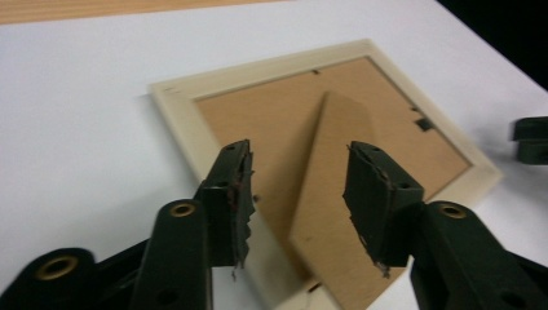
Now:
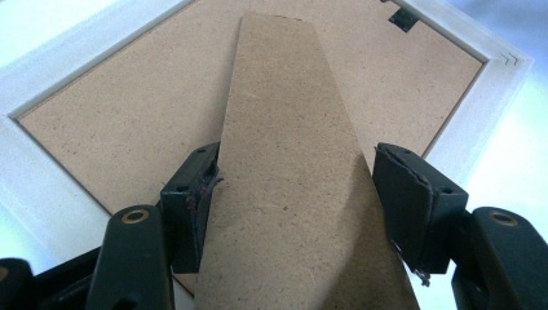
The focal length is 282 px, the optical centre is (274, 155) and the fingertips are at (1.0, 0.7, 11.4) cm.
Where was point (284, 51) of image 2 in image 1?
[350, 118]
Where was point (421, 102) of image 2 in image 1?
[425, 175]
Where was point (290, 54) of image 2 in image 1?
[353, 121]
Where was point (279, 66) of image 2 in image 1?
[346, 125]
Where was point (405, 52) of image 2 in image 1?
[421, 143]
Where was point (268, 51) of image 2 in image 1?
[341, 115]
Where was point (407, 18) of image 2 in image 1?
[426, 125]
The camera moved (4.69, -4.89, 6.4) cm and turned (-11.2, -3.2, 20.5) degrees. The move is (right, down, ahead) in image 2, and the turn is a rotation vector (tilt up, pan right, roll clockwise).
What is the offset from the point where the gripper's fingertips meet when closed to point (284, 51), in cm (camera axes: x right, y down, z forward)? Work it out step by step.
Same point in image 1: (350, 118)
Lens distortion: small
Corrected for the turn = (350, 118) rotated by (11.2, 3.2, -20.5) degrees = (342, 30)
Parallax in x = 342 − 284 = 58 px
Pixels from centre = 342 − 274 = 68 px
Depth = (focal length × move right − pixels from centre × move ahead) ÷ parallax = (282 × 4.69 − 68 × 6.4) ÷ 58 = (1322.58 − 435.2) ÷ 58 = 887.38 ÷ 58 = 15.3 cm
Right of the camera = (x − centre x) × depth ÷ focal length = (284 − 274) × 15.3 ÷ 282 = 0.5 cm
Down from the camera = (y − centre y) × depth ÷ focal length = (51 − 155) × 15.3 ÷ 282 = -5.6 cm
Offset = (right, down, depth) − fingertips = (0.5, -5.6, 15.3) − (1.0, 0.7, 11.4) = (-0.5, -6.3, 3.9) cm
Between the fingers? no
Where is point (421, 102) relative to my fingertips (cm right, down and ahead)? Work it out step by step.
Same point in image 1: (425, 175)
Lens distortion: small
Corrected for the turn = (425, 175) rotated by (11.2, 3.2, -20.5) degrees = (437, 60)
Parallax in y = 60 − 102 = -42 px
Pixels from centre = 60 − 155 = -95 px
Depth = (focal length × move down − pixels from centre × move ahead) ÷ parallax = (282 × (-4.89) − (-95) × 6.4) ÷ (-42) = (-1378.98 − (-608)) ÷ (-42) = -770.98 ÷ (-42) = 18.4 cm
Right of the camera = (x − centre x) × depth ÷ focal length = (421 − 274) × 18.4 ÷ 282 = 9.6 cm
Down from the camera = (y − centre y) × depth ÷ focal length = (102 − 155) × 18.4 ÷ 282 = -3.5 cm
Offset = (right, down, depth) − fingertips = (9.6, -3.5, 18.4) − (1.0, 0.7, 11.4) = (8.6, -4.2, 7.0) cm
Between the fingers? no
